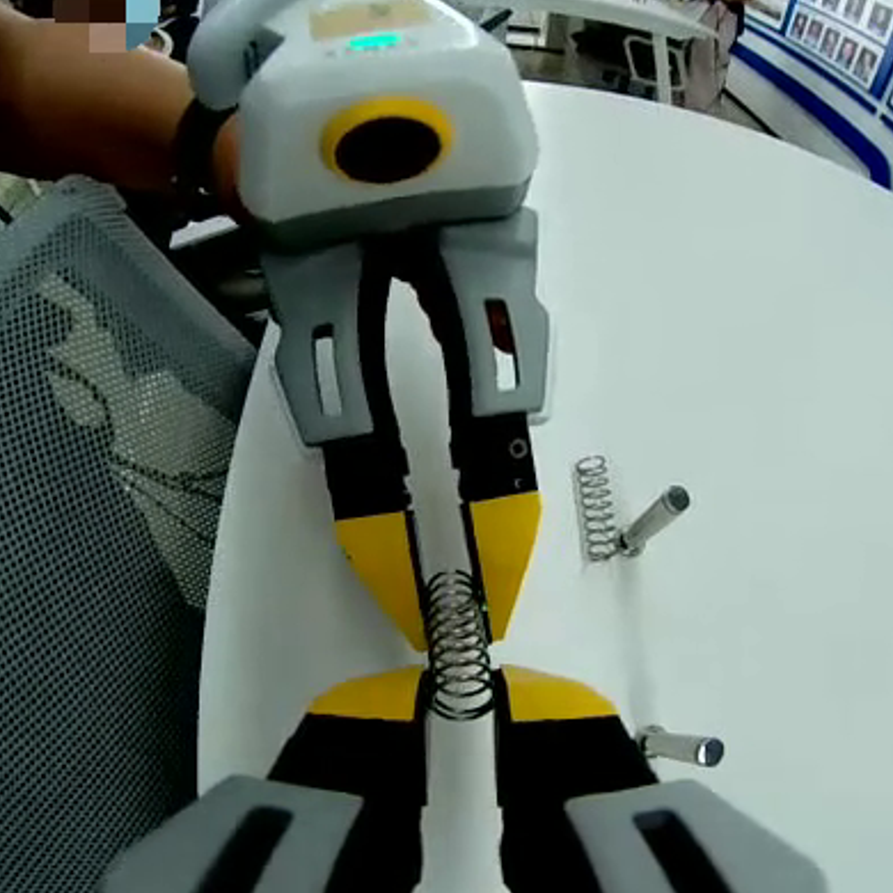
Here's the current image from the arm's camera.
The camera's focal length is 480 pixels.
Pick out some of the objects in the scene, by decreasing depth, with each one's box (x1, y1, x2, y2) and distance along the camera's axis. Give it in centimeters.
- silver metal pin: [618, 485, 692, 556]; 17.7 cm
- silver metal pin: [634, 726, 724, 767]; 17.1 cm

